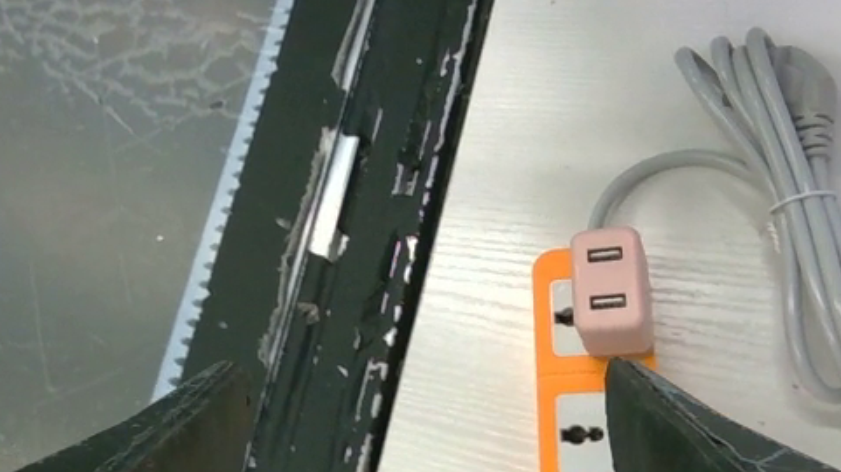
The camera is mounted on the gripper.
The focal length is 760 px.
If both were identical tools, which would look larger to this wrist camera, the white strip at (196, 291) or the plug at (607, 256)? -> the plug
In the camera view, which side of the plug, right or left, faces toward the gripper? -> left
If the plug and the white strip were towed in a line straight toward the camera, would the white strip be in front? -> no
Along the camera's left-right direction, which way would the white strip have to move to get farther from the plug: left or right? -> left
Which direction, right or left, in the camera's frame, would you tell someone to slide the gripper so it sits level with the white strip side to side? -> left
